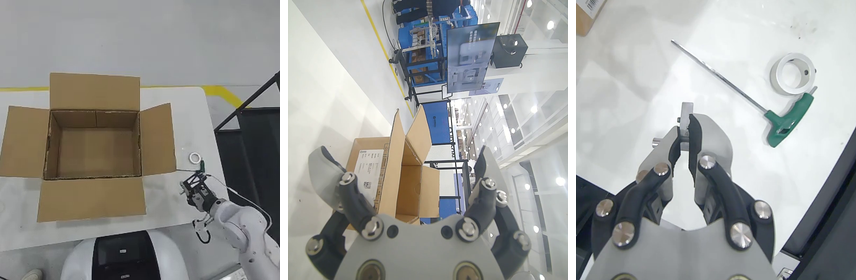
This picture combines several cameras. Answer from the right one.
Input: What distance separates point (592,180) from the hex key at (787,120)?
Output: 0.270 metres
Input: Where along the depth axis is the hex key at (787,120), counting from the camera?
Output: 0.200 metres
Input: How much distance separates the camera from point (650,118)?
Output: 0.191 metres
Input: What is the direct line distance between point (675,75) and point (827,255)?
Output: 0.664 metres
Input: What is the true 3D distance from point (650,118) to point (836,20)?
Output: 0.281 metres
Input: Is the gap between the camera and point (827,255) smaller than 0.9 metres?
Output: yes
